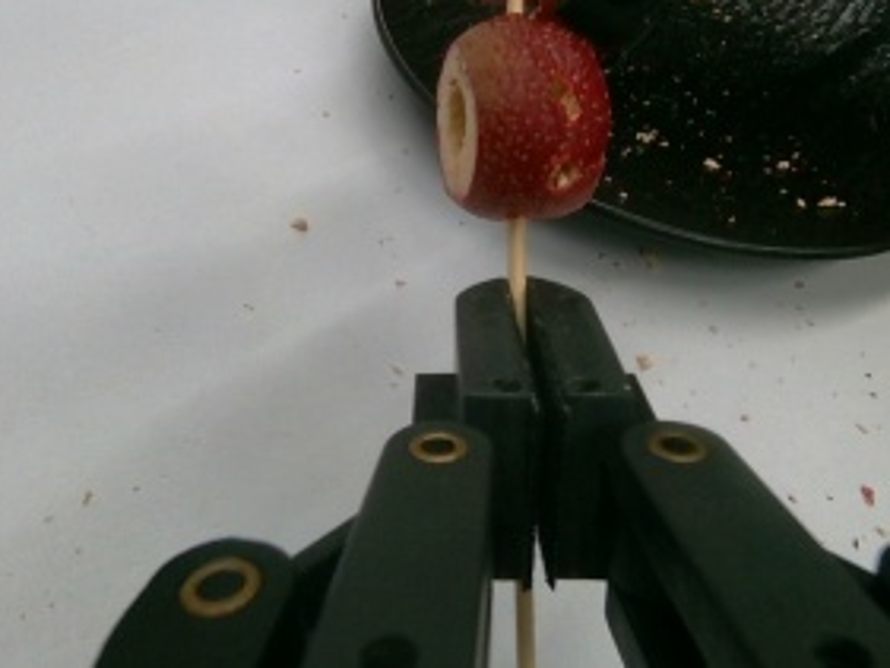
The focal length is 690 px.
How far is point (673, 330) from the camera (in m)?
0.18
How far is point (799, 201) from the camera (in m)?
0.20
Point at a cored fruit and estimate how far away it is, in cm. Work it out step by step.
Position in the image: (524, 96)
Endpoints: (524, 17), (524, 216)
Size in pixels = 216 - 17 = 199 px
True size ~ 2.4 cm
Distance = focal length * true size / size in pixels = 690 * 2.4 / 199 = 8.3 cm
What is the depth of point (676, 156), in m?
0.21
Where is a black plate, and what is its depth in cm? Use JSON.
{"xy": [802, 140], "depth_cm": 22.4}
